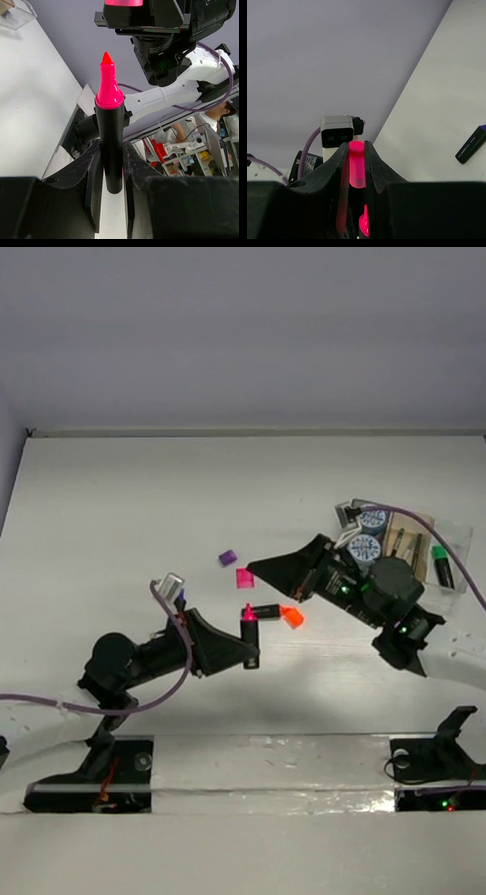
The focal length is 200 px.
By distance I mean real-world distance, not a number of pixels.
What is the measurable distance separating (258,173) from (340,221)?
1.333 feet

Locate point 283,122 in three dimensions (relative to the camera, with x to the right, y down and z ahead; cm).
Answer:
(-28.4, 0.9, 67.3)

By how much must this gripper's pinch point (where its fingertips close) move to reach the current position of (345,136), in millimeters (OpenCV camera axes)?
(-20, 2, 110)

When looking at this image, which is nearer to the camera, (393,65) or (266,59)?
(266,59)

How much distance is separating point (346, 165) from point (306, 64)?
58.5 cm

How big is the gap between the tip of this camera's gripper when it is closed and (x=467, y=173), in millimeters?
283

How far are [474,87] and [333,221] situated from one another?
43.4 centimetres

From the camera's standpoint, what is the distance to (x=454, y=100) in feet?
1.484

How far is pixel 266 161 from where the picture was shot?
27.74 inches

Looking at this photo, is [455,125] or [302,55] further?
[302,55]

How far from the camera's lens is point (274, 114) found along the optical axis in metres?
0.657

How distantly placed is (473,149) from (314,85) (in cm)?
50.7

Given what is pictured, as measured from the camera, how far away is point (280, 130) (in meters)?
0.679

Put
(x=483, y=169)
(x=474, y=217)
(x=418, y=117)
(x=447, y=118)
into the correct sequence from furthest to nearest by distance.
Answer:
(x=418, y=117), (x=447, y=118), (x=483, y=169), (x=474, y=217)

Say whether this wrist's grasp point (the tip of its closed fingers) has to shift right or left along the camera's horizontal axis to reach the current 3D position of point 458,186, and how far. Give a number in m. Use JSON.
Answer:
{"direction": "right", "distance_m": 0.022}

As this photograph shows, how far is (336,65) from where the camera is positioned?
65.5cm

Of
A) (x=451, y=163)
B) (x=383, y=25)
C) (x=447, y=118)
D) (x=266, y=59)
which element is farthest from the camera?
(x=383, y=25)

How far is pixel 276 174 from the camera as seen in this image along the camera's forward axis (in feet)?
1.360

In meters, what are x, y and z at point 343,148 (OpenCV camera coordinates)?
(-0.014, 0.019, 0.123)

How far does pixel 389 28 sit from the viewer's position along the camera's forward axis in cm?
65.6

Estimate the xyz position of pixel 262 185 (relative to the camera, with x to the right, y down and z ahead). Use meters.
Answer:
(-0.018, 0.011, 0.033)

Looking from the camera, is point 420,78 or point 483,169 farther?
point 420,78

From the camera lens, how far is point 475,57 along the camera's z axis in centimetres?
45.0

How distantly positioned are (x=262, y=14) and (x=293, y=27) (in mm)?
88

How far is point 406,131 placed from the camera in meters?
0.581

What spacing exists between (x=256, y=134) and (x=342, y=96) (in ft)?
1.056

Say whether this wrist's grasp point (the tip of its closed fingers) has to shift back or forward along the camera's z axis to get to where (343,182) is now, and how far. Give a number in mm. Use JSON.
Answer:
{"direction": "back", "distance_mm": 52}
